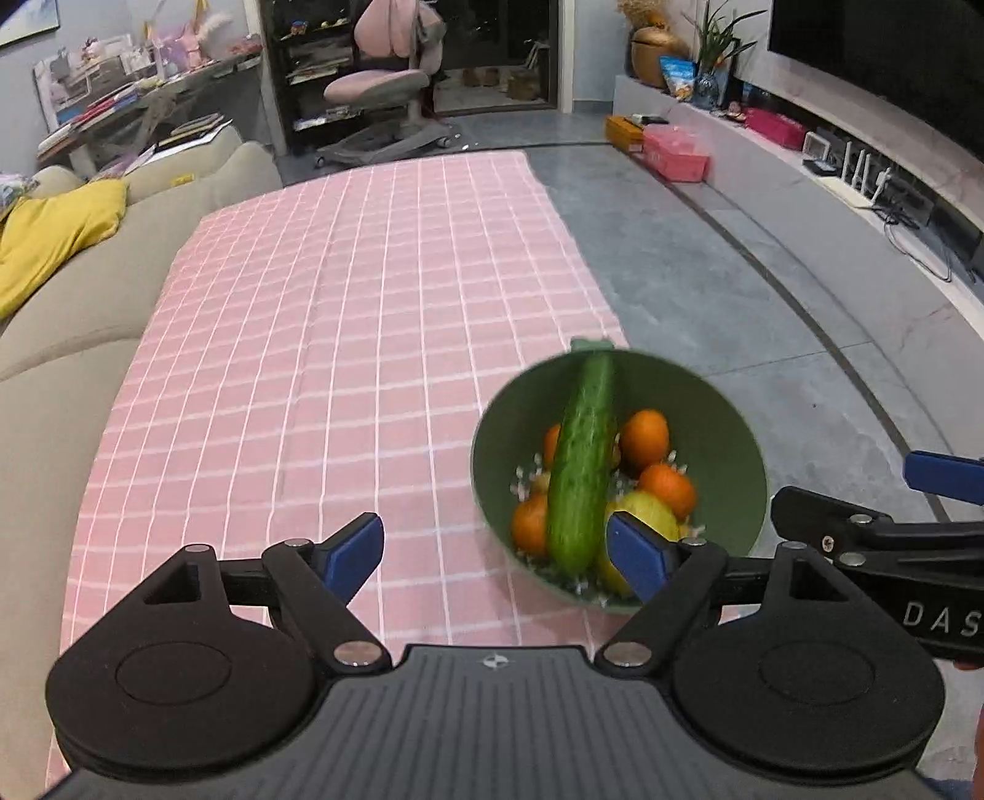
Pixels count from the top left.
* **the pink checked cloth z distance from camera:** 48.9 cm.
* **the cucumber observed depth:** 27.4 cm.
* **distance between the cucumber at (579, 476) and the pink checked cloth at (336, 328):** 34.0 cm.
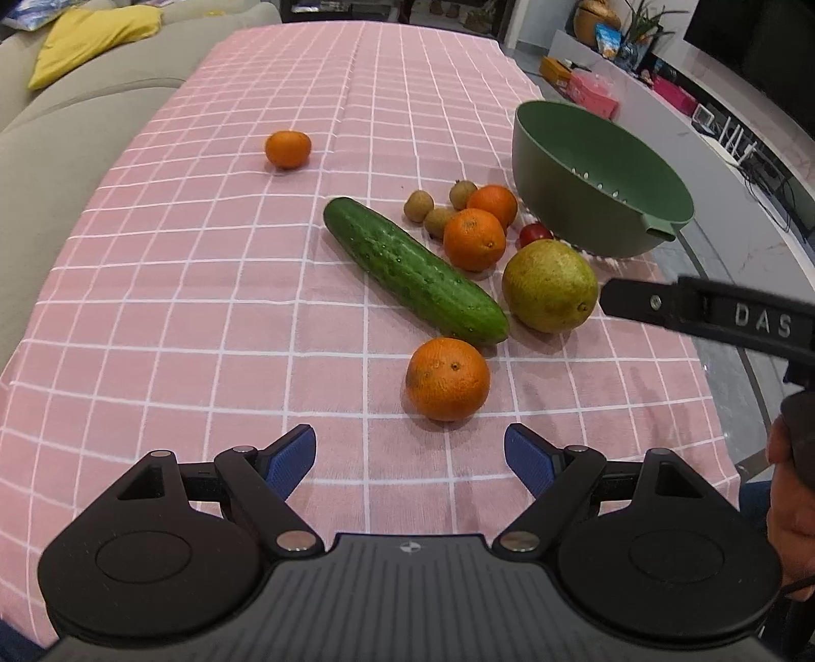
* **the green plastic colander bowl z distance from camera:** 26.0 cm.
* **the long green cucumber observed depth:** 23.4 cm.
* **distance between the long green cucumber at (417, 276) and the green plastic colander bowl at (592, 210):** 15.3 cm.
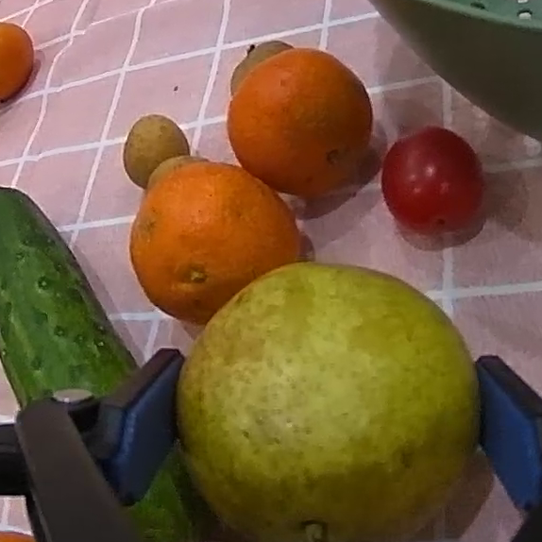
* **the yellow-green fruit at (328, 393) z distance from camera:** 10.8 cm.
* **the cucumber observed depth:** 18.6 cm.
* **distance between the small brown fruit at (154, 138) and the red tomato at (432, 172):** 10.0 cm.
